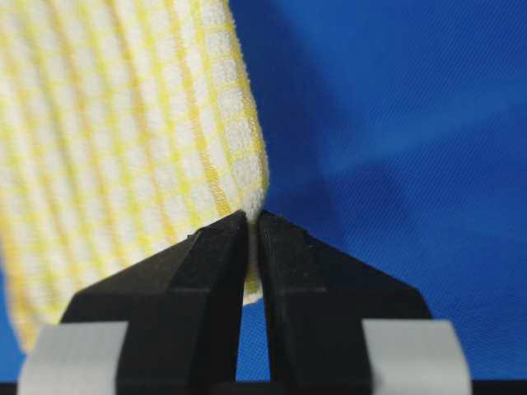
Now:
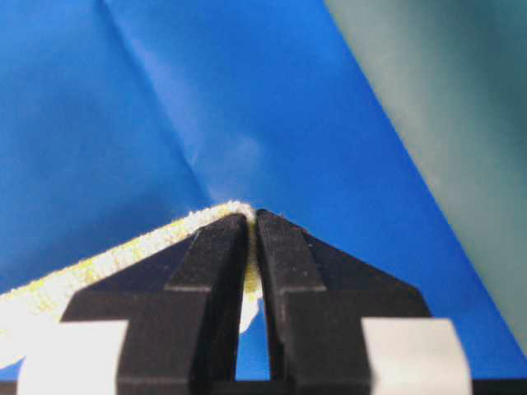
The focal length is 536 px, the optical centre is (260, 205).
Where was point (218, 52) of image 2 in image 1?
out of view
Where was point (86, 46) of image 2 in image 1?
out of view
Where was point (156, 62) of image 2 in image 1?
out of view
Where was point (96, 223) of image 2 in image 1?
out of view
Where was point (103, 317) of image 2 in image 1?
on the gripper
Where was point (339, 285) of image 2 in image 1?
on the gripper
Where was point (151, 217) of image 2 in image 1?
out of view
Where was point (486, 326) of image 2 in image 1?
out of view
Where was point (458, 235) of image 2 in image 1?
out of view
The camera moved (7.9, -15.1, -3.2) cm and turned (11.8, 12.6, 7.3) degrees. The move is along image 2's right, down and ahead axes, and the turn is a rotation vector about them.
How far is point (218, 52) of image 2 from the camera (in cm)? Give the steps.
In image 1: out of view, so can't triangulate
Depth ≈ 31.1 cm
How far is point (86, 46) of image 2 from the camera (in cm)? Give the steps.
In image 1: out of view, so can't triangulate
Depth ≈ 31.1 cm
